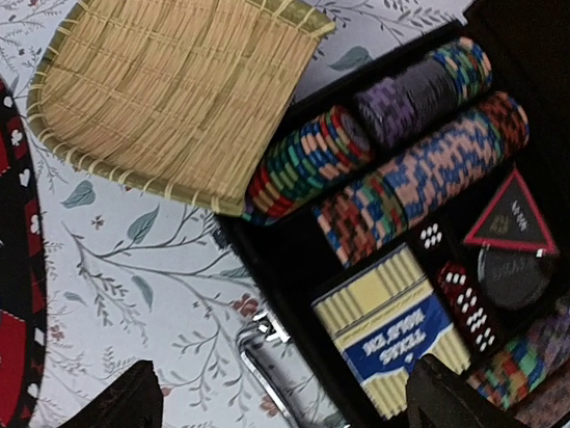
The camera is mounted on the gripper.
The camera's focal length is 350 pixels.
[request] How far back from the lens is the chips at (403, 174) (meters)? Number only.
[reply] 0.181
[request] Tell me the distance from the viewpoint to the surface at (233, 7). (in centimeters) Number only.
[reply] 20.1
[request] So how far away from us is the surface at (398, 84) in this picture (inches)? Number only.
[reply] 7.3
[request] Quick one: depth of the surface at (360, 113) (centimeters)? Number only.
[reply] 20.4
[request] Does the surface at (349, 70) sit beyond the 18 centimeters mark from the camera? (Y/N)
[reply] Y
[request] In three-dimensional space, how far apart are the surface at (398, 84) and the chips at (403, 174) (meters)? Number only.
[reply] 0.052
